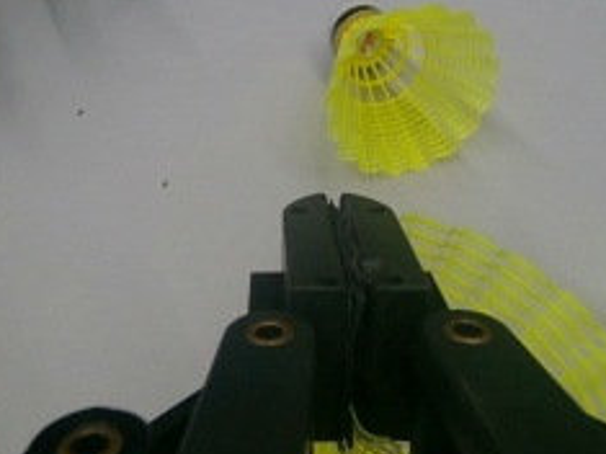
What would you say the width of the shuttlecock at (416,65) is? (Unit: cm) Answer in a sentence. In reality, the shuttlecock at (416,65) is 6.1 centimetres wide.
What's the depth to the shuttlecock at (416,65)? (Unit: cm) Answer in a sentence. The shuttlecock at (416,65) is at a depth of 23.2 centimetres.
